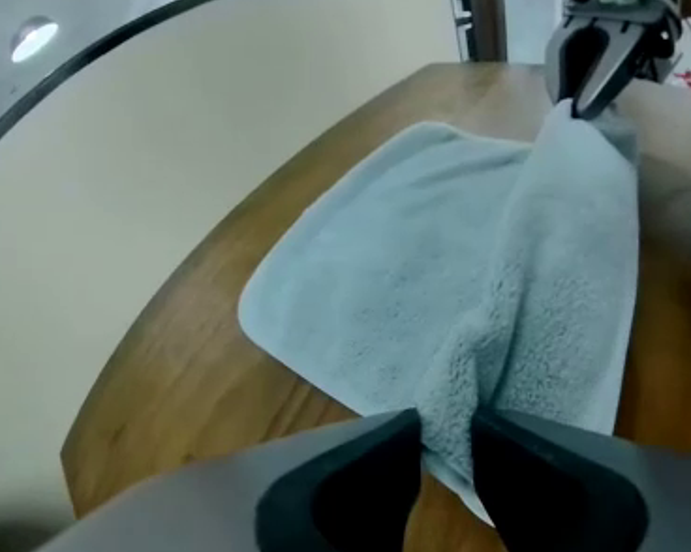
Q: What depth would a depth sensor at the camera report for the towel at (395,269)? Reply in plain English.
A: Maybe 8.5 inches.
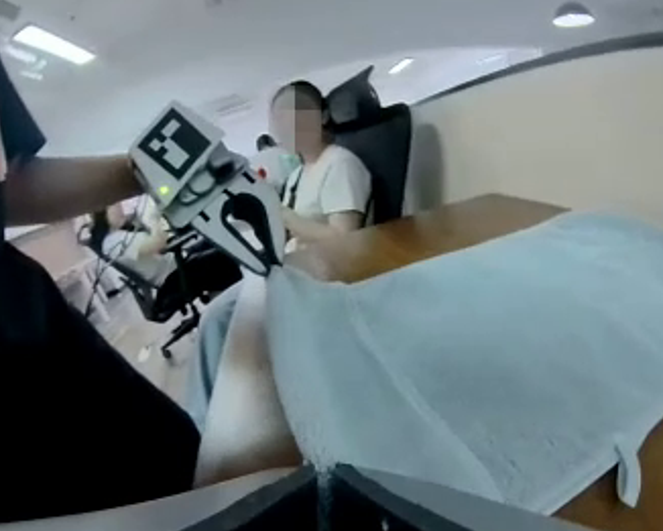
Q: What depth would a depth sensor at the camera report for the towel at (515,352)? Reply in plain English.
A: Maybe 7.3 inches.
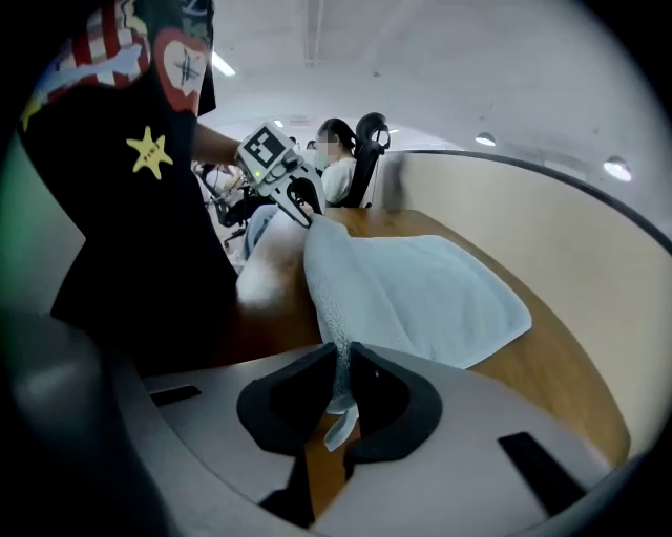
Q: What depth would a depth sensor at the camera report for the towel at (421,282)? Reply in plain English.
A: Maybe 9.1 inches.
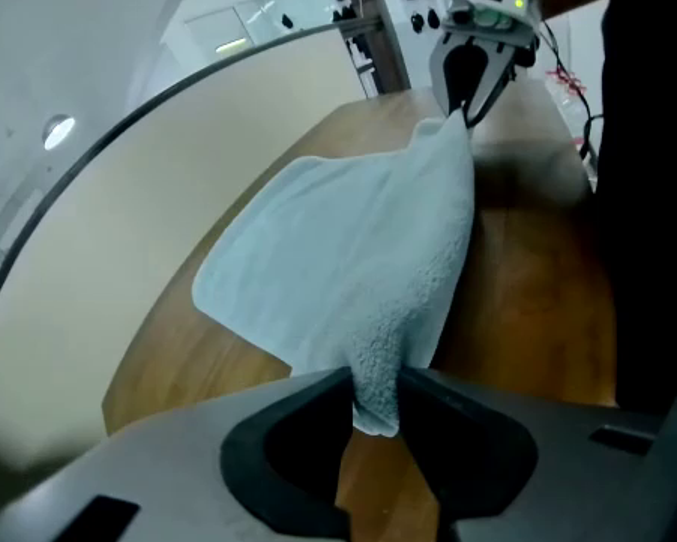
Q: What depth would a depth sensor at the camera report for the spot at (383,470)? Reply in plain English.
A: Maybe 4.4 inches.
